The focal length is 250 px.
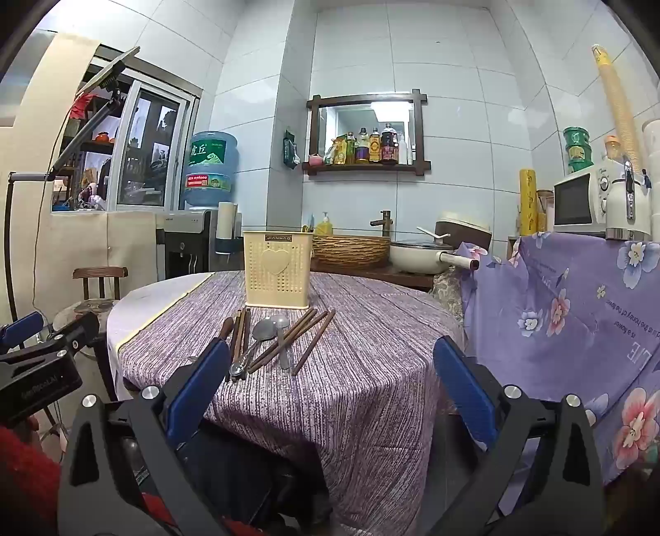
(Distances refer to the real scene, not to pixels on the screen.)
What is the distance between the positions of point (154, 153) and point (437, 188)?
62.44 inches

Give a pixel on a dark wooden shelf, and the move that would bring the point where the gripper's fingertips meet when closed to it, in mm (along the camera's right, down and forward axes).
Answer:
(367,167), offset (208, -595, 1221)

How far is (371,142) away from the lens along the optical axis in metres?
1.315

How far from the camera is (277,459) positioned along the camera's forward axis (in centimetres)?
22.7

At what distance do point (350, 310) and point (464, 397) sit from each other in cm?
44.4

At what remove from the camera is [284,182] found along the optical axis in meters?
1.342

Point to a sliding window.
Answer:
[153,153]

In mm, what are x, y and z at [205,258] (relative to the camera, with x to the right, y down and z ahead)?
(-560, -36, 1038)

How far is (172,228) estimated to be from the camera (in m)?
1.062

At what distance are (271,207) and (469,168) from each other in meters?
1.136

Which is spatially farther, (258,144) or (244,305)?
(258,144)

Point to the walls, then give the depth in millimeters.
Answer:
(454, 83), 1162 millimeters

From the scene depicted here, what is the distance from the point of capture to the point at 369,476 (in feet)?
0.788

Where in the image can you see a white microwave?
(582, 198)

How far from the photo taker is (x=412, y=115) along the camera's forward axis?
50.41 inches

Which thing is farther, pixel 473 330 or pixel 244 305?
pixel 473 330

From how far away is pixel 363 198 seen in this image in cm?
144.9

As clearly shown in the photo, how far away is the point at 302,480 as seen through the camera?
9.11 inches

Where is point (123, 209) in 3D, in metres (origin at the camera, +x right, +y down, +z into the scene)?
(-0.987, -0.272, 0.885)

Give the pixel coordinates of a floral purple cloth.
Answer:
[578, 313]

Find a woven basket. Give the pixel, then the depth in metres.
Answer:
(351, 250), 1.075 metres

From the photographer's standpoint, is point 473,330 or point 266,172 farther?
point 266,172

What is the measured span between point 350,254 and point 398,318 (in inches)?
24.85
